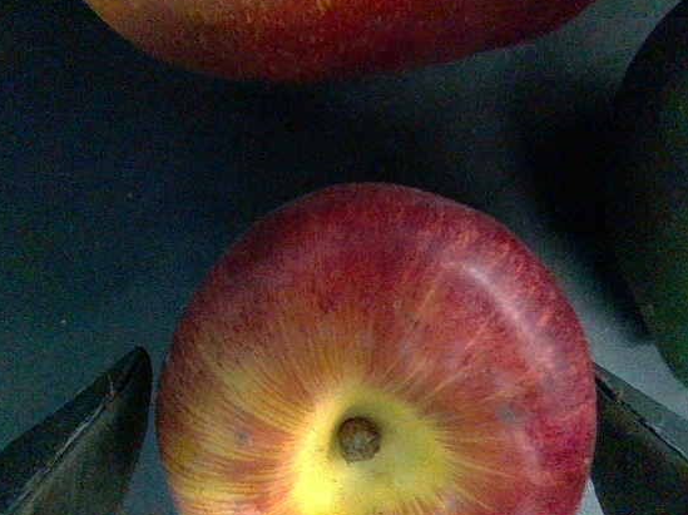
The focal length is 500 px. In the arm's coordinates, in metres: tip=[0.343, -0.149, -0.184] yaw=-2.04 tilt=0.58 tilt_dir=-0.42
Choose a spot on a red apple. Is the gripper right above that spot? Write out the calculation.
Red apple: at (416, 313)
Spot straight below the gripper: (353, 369)
Gap right in the picture ≈ 0.007 m
Gap up in the picture ≈ 0.013 m
Picture right, in the arm's axes = (cos(yaw), sin(yaw)) = (cos(-2.04), sin(-2.04)) = (-0.452, -0.892)
Picture up, in the arm's axes = (-sin(yaw), cos(yaw)) = (0.892, -0.452)
Move = gap right × picture right + gap up × picture up = 0.007 × (-0.452, -0.892) + 0.013 × (0.892, -0.452) = (0.008, -0.012) m
New position = tip + move = (0.343, -0.149) + (0.008, -0.012) = (0.351, -0.161) m
Distance to move = √(0.008² + (-0.012)²) = 0.014 m
Lined up (within 0.02 m)? 0.014 < 0.02, so yes
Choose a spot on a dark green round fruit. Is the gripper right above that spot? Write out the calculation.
Dark green round fruit: at (678, 202)
Spot straight below the gripper: (353, 369)
Gap right in the picture ≈ 0.055 m
Gap up in the picture ≈ 0.033 m
Picture right, in the arm's axes = (cos(yaw), sin(yaw)) = (cos(-2.04), sin(-2.04)) = (-0.452, -0.892)
Picture up, in the arm's axes = (-sin(yaw), cos(yaw)) = (0.892, -0.452)
Move = gap right × picture right + gap up × picture up = 0.055 × (-0.452, -0.892) + 0.033 × (0.892, -0.452) = (0.005, -0.064) m
New position = tip + move = (0.343, -0.149) + (0.005, -0.064) = (0.348, -0.213) m
Distance to move = √(0.005² + (-0.064)²) = 0.064 m
Lined up (within 0.02 m)? 0.064 ≥ 0.02, so no
